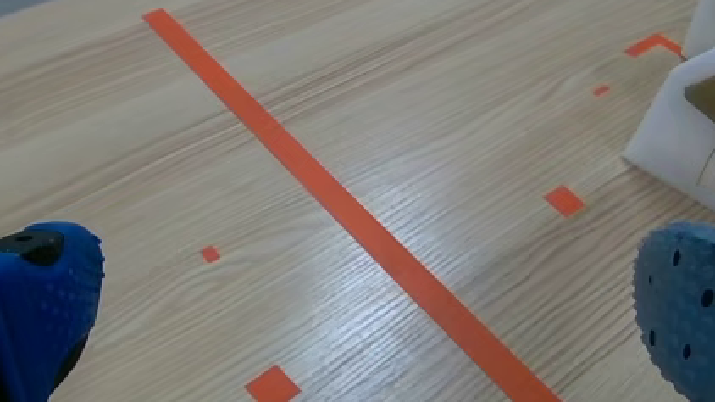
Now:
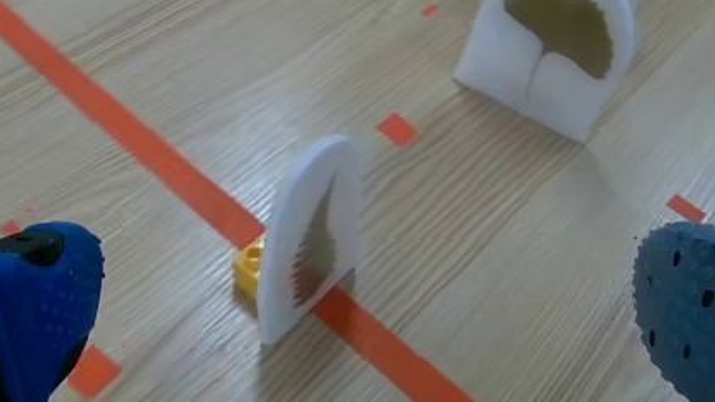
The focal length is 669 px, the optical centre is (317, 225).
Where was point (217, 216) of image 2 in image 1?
[391, 263]
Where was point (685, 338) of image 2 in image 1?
on the gripper
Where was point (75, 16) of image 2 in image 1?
[272, 71]
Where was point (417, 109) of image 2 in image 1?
[584, 183]
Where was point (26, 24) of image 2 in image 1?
[230, 76]
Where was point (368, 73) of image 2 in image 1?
[537, 145]
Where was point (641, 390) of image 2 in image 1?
out of view
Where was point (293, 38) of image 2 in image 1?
[468, 106]
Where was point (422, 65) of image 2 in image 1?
[591, 141]
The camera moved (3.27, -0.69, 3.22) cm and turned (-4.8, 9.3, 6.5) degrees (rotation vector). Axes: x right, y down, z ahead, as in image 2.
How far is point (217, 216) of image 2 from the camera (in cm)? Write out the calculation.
Same point in image 1: (391, 263)
Lens distortion: small
Corrected for the turn = (391, 263) rotated by (4.8, -9.3, -6.5) degrees = (283, 204)
Parallax in x = 283 - 217 = 66 px
Pixels from centre = 283 - 317 = -34 px
Depth = (focal length × move right - pixels from centre × move ahead) / parallax = (669 × 3.27 - (-34) × 3.22) / 66 = (2187.63 - (-109.48)) / 66 = 2297.11 / 66 = 34.8 cm
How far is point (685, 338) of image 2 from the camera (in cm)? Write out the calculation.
Same point in image 1: it moves with the camera, so can't triangulate
Depth by eye ≈ 9.7 cm
